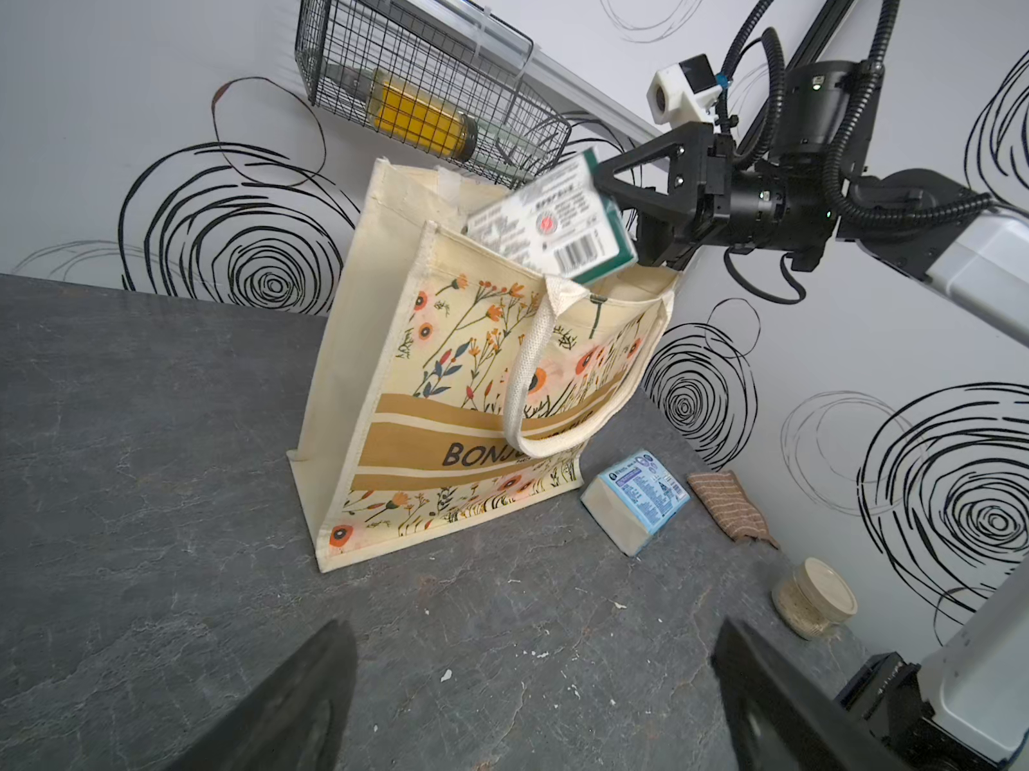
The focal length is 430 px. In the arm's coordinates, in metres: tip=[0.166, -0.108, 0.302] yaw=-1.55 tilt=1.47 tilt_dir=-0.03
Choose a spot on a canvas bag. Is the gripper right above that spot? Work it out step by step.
Canvas bag: at (480, 362)
Where the gripper would land: below the image
Offset right in the image ≈ -0.008 m
Offset up in the image ≈ 0.234 m
Image right, in the arm's axes = (cos(yaw), sin(yaw)) = (cos(-1.55), sin(-1.55)) = (0.021, -1.000)
Image up, in the arm's axes = (-sin(yaw), cos(yaw)) = (1.000, 0.021)
Move = offset right × image right + offset up × image up = -0.008 × (0.021, -1.000) + 0.234 × (1.000, 0.021) = (0.234, 0.013) m
New position = tip + move = (0.166, -0.108) + (0.234, 0.013) = (0.400, -0.095) m
Length of the move = √(0.234² + 0.013²) = 0.234 m
Lined up (within 0.02 m)? 0.234 ≥ 0.02, so no
